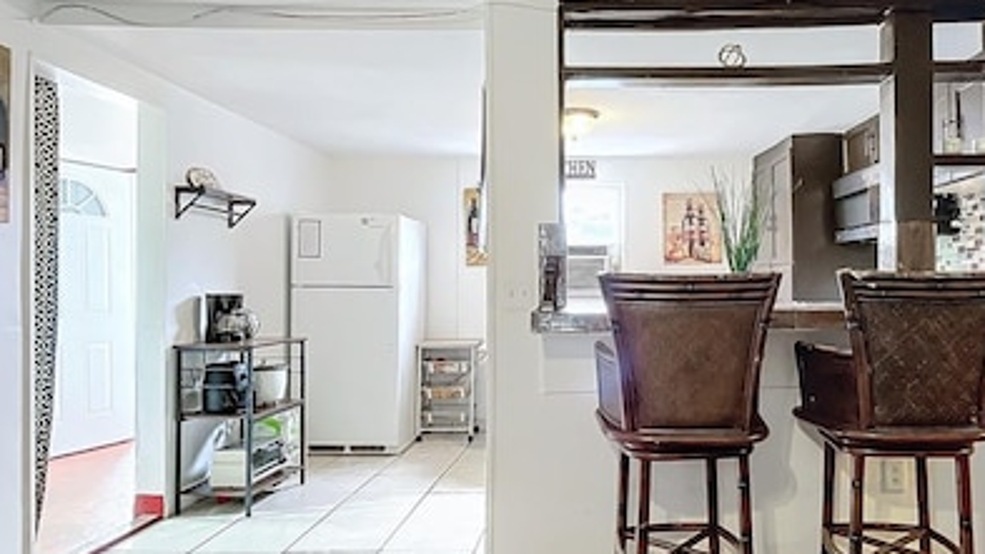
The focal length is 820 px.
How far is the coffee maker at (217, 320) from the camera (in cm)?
430.1
